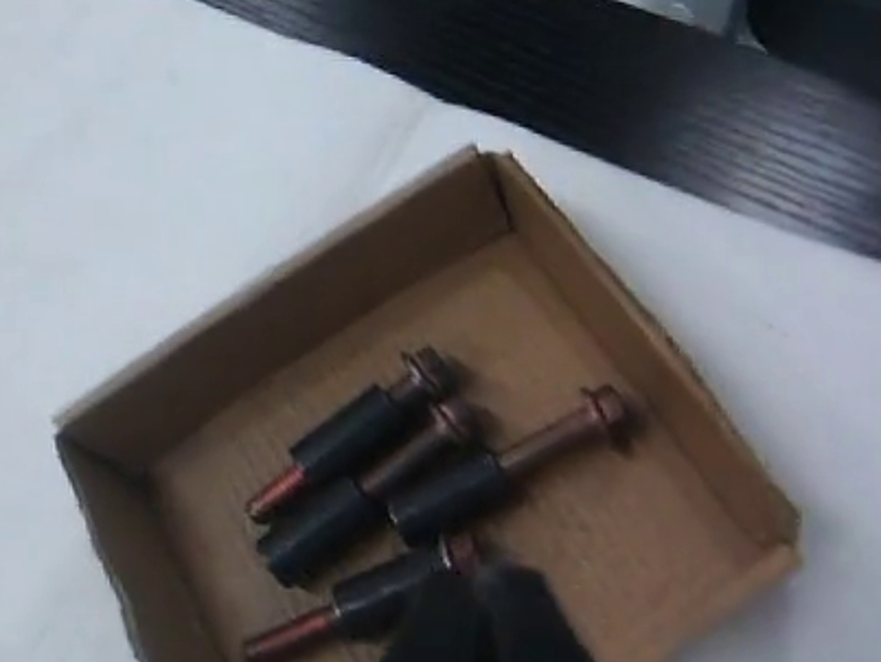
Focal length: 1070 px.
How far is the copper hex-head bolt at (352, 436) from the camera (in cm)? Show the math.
True span ≈ 7.4 cm
Edges: (253, 518), (446, 360)
Span in pixels = √((446 - 253)² + (518 - 360)²) = 249 px
Distance = focal length × true span / span in pixels = 1070 × 7.4 / 249 = 31.8 cm
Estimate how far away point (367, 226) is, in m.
0.31
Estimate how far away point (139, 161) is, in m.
0.39
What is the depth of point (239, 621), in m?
0.32
